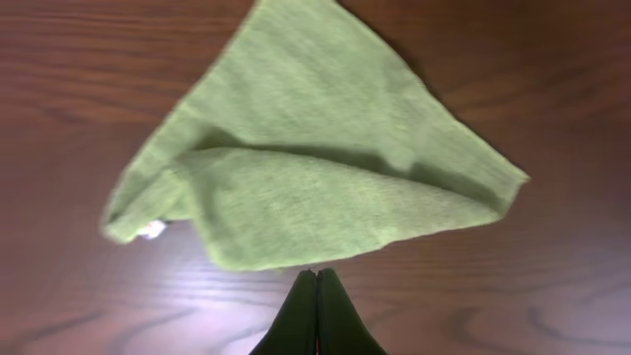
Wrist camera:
[INFO] fingertips to the green cloth at x=316, y=163 (millimeters): 186
